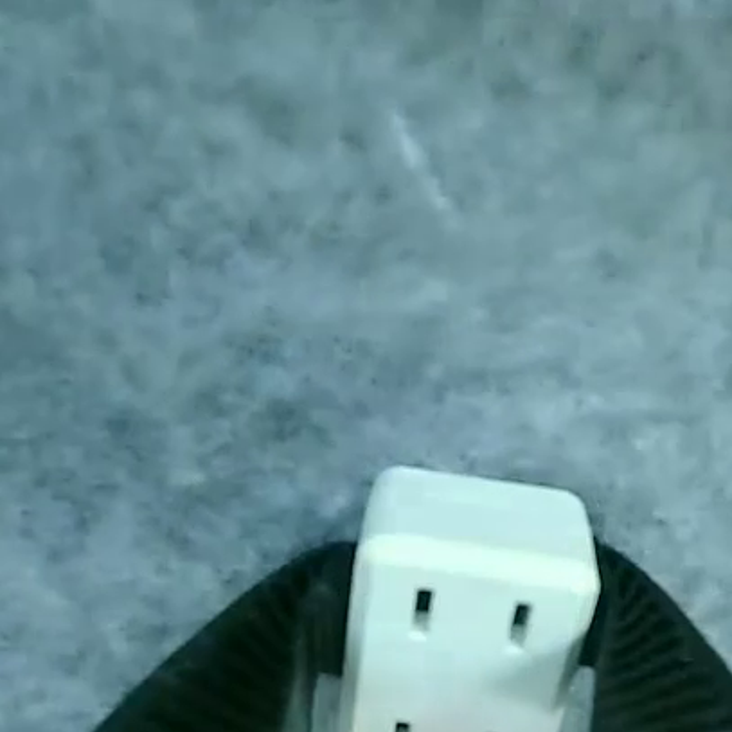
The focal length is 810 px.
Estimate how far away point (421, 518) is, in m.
0.103
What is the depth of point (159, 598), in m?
0.120
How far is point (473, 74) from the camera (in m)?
0.087
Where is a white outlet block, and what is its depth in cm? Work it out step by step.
Pixel: (473, 574)
Edge pixels: (348, 637), (574, 669)
Size in pixels = √((574 − 348)² + (669 − 637)²) = 228 px
Physical size ≈ 2.9 cm
Distance = focal length × physical size / size in pixels = 810 × 2.9 / 228 = 10.3 cm
